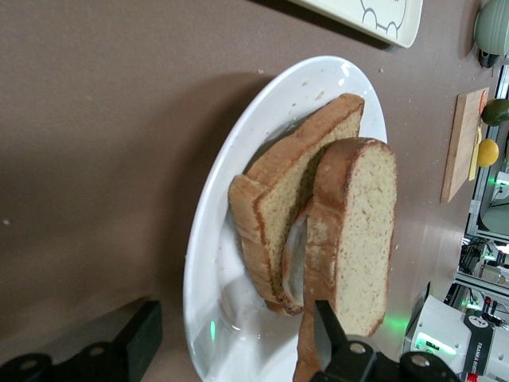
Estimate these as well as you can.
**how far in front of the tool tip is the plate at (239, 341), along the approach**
18 mm.

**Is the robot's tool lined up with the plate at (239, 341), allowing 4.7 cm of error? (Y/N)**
Y.

